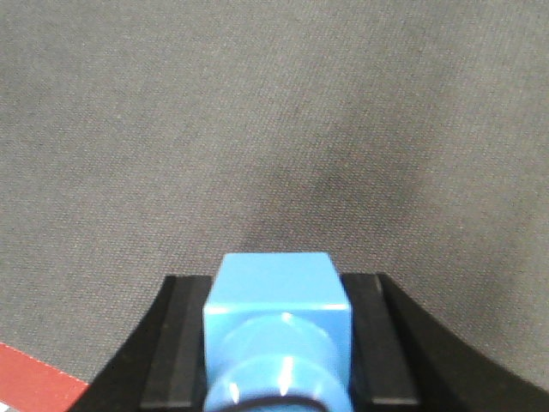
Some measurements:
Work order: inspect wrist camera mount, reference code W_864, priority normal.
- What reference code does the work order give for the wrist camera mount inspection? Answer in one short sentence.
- The reference code is W_864.
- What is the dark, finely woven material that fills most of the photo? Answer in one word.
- Fabric
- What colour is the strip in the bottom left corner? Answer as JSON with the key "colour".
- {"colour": "red"}
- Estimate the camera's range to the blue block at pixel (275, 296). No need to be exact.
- 91 mm
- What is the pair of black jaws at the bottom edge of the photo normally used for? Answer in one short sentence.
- They are used for grasping and holding objects.
